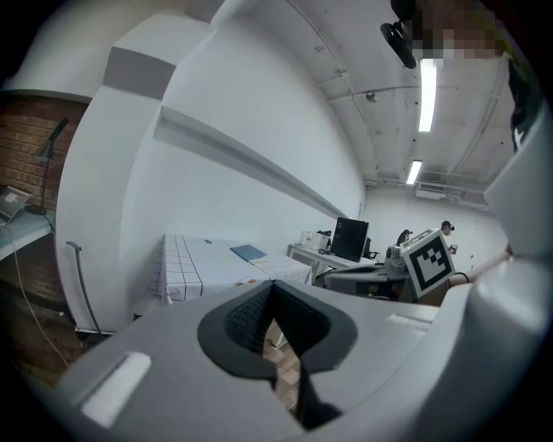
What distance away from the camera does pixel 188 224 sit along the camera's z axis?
808 millimetres

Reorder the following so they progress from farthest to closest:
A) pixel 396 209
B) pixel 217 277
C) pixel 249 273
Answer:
pixel 396 209, pixel 249 273, pixel 217 277

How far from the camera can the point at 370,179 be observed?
3.944 metres

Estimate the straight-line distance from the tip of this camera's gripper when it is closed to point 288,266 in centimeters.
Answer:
71.5

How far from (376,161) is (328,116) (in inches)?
101.46

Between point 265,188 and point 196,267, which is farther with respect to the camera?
point 265,188

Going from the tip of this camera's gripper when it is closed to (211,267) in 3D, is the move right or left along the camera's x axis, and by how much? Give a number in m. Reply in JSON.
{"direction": "left", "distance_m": 0.273}

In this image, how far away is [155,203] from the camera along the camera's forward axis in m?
0.639

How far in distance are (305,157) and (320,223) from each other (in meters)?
1.171

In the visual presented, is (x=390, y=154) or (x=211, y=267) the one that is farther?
(x=390, y=154)

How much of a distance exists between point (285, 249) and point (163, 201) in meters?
1.340

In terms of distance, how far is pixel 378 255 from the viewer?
394.6cm

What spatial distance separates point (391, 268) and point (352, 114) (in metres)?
2.785

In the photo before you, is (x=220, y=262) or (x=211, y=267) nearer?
(x=211, y=267)

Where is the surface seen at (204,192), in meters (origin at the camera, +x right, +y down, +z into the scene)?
(-0.496, -0.187, 0.848)

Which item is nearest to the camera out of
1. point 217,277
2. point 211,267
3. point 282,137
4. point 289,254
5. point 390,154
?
point 217,277

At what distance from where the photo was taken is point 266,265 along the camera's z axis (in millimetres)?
705

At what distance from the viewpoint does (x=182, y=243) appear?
0.654 metres

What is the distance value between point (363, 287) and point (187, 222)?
3.192 feet

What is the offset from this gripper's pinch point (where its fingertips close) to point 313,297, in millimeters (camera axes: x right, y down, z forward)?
(17, -2, -34)

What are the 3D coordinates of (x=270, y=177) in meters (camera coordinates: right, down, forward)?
(-0.039, -0.411, 1.239)

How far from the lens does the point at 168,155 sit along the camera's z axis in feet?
2.072

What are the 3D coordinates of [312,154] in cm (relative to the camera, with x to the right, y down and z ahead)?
(44.4, -77.9, 143.0)

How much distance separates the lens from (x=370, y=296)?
0.492 ft

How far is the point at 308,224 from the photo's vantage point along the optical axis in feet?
6.188

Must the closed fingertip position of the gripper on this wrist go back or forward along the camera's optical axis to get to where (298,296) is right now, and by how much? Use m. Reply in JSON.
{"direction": "back", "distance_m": 0.031}

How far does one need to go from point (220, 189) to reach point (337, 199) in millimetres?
1947
